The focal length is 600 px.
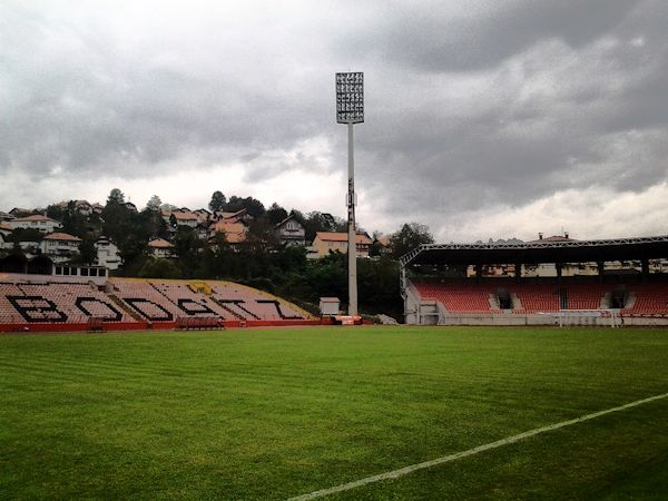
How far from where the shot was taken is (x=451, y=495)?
5.66 metres

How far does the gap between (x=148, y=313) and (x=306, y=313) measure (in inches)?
758

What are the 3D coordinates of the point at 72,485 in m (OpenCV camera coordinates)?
(-2.63, 2.37, 6.05)

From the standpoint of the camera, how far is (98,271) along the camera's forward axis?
62906 mm

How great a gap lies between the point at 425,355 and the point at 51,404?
1345cm

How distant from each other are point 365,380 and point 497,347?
12658 millimetres

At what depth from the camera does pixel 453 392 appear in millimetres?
11945

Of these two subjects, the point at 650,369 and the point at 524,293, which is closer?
the point at 650,369

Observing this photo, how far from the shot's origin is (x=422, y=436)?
8.05 metres

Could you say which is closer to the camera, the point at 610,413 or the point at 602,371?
the point at 610,413

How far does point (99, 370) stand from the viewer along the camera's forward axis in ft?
55.2

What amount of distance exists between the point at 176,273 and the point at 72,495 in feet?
242

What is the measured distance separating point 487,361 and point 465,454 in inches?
478

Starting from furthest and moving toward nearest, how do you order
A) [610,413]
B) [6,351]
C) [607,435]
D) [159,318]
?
[159,318] → [6,351] → [610,413] → [607,435]

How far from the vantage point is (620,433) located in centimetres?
827

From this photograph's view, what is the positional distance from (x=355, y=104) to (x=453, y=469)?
6292 cm

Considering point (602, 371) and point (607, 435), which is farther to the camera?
point (602, 371)

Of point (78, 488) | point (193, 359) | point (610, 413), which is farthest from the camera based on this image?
point (193, 359)

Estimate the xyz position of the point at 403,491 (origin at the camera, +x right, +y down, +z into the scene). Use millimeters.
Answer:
(670, 2321, 5789)

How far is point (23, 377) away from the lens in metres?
15.0

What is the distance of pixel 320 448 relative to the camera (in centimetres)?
750

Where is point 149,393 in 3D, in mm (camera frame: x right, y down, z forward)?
(-3750, 2912, 12234)

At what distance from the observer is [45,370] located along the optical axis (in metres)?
16.9
